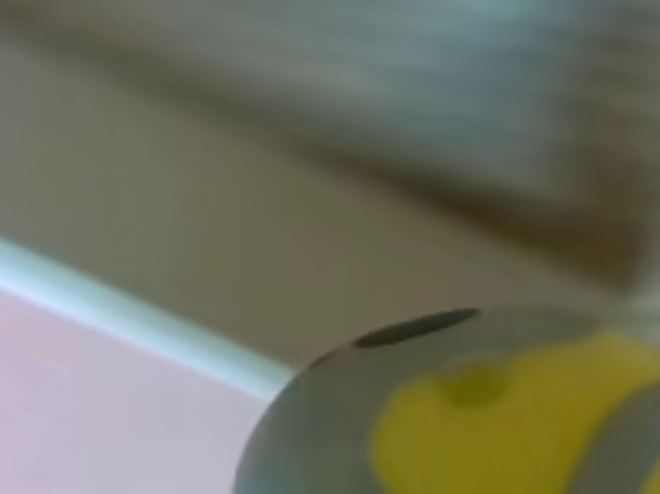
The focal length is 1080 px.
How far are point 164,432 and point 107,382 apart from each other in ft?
0.06

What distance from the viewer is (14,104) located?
0.23m

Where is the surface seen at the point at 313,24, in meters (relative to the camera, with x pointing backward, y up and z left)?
(-0.239, 0.048, 0.003)

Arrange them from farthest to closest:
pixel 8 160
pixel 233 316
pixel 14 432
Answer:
1. pixel 14 432
2. pixel 8 160
3. pixel 233 316

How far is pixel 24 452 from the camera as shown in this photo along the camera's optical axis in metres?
0.30

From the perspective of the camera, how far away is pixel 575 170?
23.2 cm

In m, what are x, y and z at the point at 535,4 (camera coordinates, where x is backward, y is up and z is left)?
(-0.223, 0.050, -0.043)

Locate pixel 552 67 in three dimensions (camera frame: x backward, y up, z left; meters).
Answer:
(-0.226, 0.038, -0.048)

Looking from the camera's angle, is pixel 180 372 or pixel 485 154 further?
pixel 180 372

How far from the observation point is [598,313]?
24.0 centimetres

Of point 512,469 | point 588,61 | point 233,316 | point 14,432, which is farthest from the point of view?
point 14,432

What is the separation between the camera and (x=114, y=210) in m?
0.19

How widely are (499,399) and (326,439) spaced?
1.6 cm

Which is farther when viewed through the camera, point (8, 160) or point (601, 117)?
point (601, 117)

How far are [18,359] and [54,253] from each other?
125 millimetres

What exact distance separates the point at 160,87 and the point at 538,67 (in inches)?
3.40

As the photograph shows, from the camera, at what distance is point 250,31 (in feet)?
0.80

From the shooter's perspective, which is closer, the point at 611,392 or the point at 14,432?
the point at 611,392

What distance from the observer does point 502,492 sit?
0.268 feet

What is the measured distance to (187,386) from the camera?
0.912ft

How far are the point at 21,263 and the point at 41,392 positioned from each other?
0.419ft

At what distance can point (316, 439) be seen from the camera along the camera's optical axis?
0.309 ft

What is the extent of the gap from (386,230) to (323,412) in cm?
14.0
